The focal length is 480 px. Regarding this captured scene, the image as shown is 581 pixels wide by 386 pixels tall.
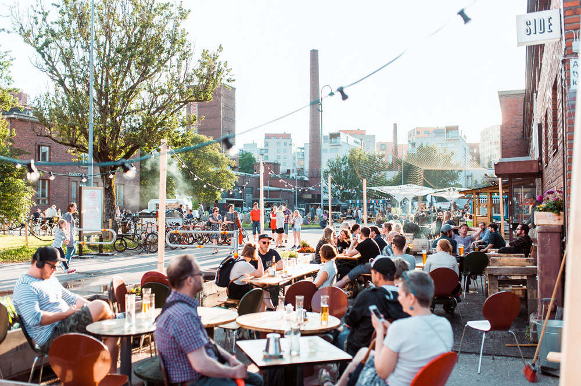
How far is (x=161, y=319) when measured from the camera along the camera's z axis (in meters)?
3.27

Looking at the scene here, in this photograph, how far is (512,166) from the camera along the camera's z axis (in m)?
13.4

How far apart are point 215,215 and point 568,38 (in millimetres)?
14738

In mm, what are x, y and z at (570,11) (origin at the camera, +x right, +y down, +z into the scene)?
(4009, -2593, 6887)

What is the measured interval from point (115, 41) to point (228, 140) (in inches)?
583

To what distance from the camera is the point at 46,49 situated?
19172 millimetres

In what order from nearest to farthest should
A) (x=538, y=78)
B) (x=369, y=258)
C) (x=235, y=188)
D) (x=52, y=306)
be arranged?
(x=52, y=306) → (x=369, y=258) → (x=538, y=78) → (x=235, y=188)

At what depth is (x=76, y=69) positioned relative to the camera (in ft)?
64.6

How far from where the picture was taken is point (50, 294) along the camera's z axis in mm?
4918

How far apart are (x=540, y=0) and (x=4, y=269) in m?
15.1

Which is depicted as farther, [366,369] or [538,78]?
[538,78]

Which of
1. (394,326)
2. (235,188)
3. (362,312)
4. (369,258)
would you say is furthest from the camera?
(235,188)

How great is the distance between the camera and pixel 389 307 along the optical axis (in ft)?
13.4

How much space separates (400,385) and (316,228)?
111 feet

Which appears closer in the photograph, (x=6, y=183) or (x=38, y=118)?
(x=6, y=183)

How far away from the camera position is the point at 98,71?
65.1 feet

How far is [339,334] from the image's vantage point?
5.05m

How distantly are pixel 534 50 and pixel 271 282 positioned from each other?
37.7 feet

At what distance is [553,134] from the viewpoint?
9.42m

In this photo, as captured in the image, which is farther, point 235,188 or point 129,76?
point 235,188

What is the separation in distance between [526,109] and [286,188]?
179 feet

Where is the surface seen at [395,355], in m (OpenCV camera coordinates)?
(0.70, 1.08, 3.19)

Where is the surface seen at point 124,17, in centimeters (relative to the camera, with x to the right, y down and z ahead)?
(-686, -723, 1984)
